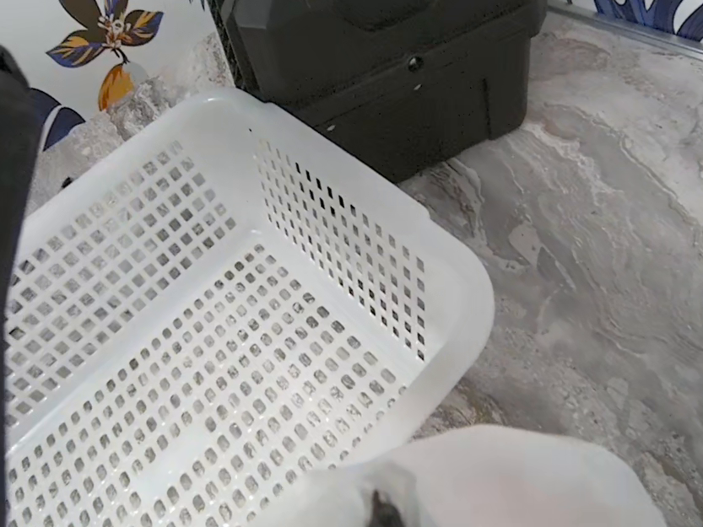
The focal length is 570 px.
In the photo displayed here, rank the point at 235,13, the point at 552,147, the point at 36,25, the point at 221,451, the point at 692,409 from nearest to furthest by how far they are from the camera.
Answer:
the point at 692,409 < the point at 235,13 < the point at 221,451 < the point at 552,147 < the point at 36,25

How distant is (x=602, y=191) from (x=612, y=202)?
0.012m

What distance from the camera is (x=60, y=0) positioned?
612 millimetres

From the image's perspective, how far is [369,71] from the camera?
35.6cm

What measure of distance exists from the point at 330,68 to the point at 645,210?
0.233 m

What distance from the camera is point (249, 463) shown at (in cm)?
35.0

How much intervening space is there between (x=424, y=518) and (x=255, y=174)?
0.337 metres

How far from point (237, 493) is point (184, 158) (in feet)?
0.674

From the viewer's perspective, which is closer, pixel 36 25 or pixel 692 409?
pixel 692 409

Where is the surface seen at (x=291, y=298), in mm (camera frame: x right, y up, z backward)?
(-42, -21, -402)

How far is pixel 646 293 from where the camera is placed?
352 mm

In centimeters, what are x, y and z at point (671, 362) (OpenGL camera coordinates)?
(18.4, -5.2, -32.5)

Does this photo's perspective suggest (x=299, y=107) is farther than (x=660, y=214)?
No

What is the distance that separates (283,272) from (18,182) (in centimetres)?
30.5

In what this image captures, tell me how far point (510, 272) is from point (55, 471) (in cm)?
32.2

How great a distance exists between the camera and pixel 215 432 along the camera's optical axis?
1.199 ft

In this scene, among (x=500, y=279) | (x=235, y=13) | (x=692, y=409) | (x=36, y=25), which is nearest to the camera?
(x=692, y=409)

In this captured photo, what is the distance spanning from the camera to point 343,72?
35.1 cm

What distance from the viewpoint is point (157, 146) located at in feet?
1.248

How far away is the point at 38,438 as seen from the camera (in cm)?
39.9

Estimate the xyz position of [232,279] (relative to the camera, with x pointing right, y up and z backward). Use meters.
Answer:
(-0.088, -0.009, -0.426)

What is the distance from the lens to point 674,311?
341 mm

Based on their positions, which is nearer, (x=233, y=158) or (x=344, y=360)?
(x=344, y=360)
